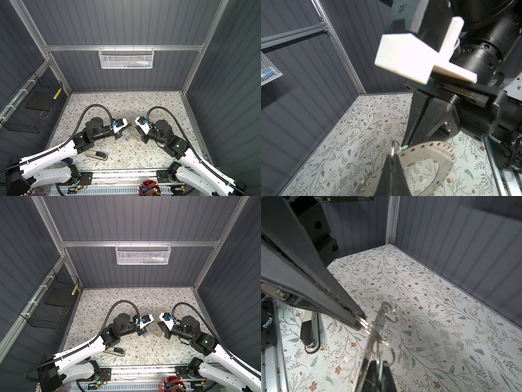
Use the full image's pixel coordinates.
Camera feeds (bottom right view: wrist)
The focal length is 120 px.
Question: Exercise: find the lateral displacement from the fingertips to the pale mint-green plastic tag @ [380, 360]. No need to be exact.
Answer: right by 2 mm

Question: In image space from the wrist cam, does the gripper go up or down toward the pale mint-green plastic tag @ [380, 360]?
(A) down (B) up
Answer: B

